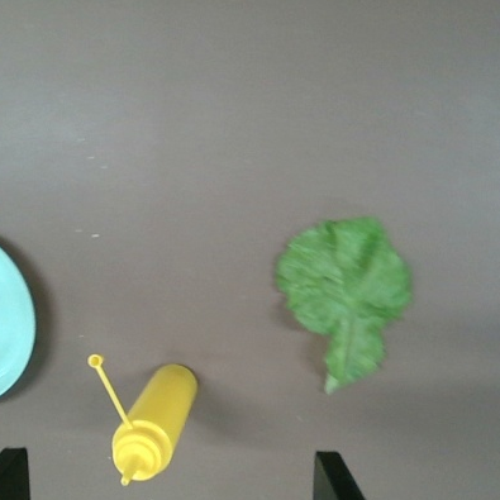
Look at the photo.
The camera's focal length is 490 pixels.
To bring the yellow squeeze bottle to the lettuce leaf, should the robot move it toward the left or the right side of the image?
Right.
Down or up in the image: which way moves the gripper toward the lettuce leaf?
Up.
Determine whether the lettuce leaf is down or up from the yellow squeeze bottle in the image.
Up.
